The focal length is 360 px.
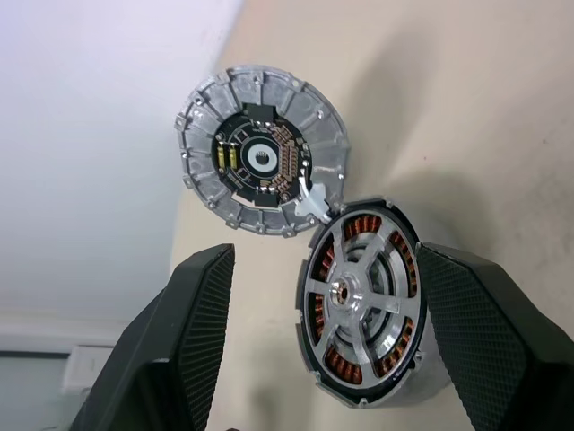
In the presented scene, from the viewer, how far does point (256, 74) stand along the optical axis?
154 mm

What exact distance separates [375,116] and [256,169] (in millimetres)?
83

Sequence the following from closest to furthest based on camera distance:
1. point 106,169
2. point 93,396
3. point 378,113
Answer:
point 93,396 < point 378,113 < point 106,169

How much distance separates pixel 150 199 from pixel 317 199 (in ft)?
2.54

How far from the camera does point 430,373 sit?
0.13 meters

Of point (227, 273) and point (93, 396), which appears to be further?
point (227, 273)

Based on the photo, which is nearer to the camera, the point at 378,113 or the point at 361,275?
the point at 361,275

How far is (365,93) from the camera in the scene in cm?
22.7

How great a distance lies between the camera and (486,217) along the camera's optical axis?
13.8cm

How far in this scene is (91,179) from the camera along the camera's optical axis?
2.671 ft

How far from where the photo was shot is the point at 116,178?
0.82 meters

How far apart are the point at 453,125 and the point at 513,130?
3.0 cm

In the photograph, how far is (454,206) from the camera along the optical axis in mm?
153

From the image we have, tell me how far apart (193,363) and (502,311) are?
0.06 m

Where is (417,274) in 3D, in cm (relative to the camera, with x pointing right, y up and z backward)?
(5.1, -2.2, -13.4)

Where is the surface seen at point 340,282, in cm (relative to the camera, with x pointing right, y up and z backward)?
(2.8, -3.3, -17.6)

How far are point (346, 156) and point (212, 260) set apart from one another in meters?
0.10

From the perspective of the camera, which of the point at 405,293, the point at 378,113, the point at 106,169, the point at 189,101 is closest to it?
the point at 405,293

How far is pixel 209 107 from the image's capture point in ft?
0.55

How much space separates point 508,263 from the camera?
127 millimetres

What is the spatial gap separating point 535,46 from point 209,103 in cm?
13.6

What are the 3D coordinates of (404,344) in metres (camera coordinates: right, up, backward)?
(0.047, -0.049, -0.135)

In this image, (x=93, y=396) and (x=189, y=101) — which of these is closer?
(x=93, y=396)
